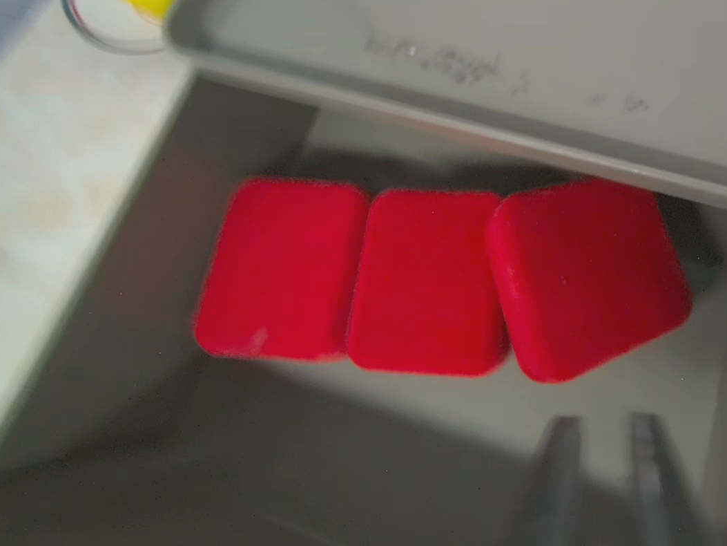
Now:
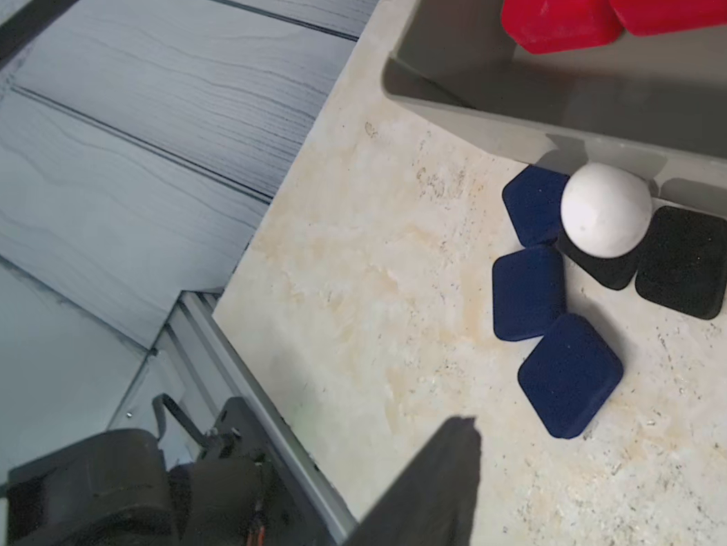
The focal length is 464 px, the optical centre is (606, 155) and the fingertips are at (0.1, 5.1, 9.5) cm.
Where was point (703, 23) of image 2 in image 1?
[446, 372]
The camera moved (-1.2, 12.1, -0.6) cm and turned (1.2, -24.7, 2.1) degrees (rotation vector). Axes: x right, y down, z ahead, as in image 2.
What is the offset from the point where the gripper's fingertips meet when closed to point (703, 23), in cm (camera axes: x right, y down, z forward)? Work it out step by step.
Same point in image 1: (446, 372)
Lens distortion: small
With the camera's turn undone = (446, 372) rotated by (-1.2, 24.7, -2.1) degrees = (659, 375)
Disparity in y = 375 − 23 = 352 px
Pixels from centre = 375 − 155 = 220 px
Depth = (focal length × move down − pixels from centre × move ahead) / disparity = (464 × 12.1 − 220 × (-0.6)) / 352 = (5614.4 − (-132)) / 352 = 5746.4 / 352 = 16.3 cm
Right of the camera ≈ 3.4 cm
Down from the camera ≈ -4.3 cm
From the fingertips = (right, down, depth) − fingertips = (3.4, -4.3, 16.3) − (0.1, 5.1, 9.5) = (3.3, -9.4, 6.8) cm
Would the fingertips close on that exact spot? no
